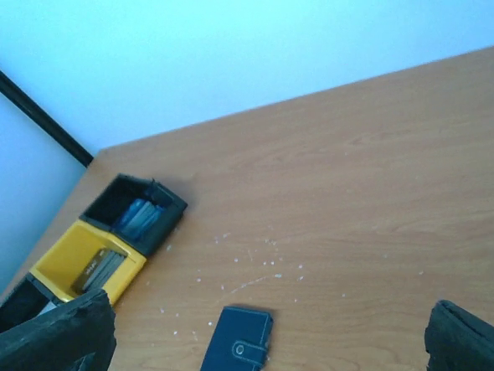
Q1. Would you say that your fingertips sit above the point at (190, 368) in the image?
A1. Yes

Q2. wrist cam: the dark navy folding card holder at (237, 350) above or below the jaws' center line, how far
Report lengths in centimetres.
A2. Down by 28.0 cm

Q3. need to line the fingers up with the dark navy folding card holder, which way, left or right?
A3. Left

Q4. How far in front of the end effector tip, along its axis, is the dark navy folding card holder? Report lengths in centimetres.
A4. 19.8 cm

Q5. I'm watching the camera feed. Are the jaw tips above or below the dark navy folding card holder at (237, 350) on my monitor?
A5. Above

